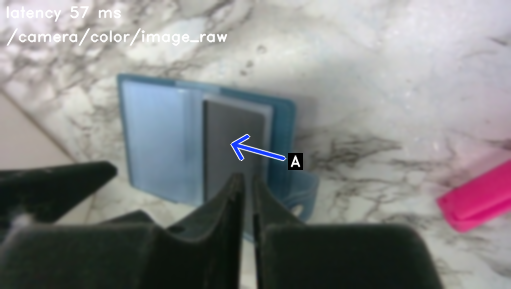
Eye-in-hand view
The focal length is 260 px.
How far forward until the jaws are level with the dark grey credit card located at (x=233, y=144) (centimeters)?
3.0
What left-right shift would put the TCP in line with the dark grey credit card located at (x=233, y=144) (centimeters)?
left 1.0
